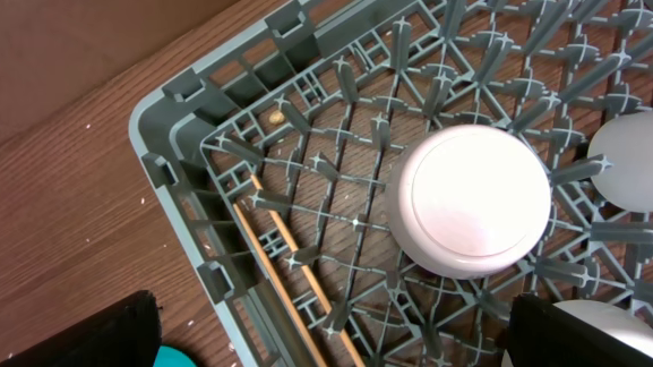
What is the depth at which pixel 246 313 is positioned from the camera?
0.297 m

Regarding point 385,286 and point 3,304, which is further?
point 3,304

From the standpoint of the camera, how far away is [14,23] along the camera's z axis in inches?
12.04

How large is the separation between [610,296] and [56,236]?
21.02 inches

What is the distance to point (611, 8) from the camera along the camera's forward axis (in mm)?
318

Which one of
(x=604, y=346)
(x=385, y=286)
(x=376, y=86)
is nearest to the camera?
(x=604, y=346)

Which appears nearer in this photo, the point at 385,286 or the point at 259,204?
the point at 259,204

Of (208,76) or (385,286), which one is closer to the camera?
(208,76)

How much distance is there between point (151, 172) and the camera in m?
0.276

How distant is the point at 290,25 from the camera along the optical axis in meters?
0.290

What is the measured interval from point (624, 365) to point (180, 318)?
1.229 ft

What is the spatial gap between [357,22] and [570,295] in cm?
29.3

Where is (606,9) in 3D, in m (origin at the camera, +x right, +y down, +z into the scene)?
(0.251, -0.156, 0.319)

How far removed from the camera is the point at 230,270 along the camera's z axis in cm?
28.5

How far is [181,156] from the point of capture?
32.2cm

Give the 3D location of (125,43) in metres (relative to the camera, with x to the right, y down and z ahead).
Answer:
(-0.207, -0.144, 0.376)

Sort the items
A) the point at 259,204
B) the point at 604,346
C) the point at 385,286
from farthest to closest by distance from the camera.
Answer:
the point at 385,286 > the point at 259,204 > the point at 604,346

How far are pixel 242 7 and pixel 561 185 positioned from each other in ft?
1.169

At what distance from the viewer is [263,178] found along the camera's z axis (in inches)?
14.19

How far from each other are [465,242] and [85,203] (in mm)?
386

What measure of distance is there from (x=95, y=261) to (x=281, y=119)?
0.246m

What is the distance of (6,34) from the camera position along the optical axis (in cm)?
31.2

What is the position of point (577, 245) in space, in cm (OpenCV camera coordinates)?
(20.7, 5.1, 29.7)
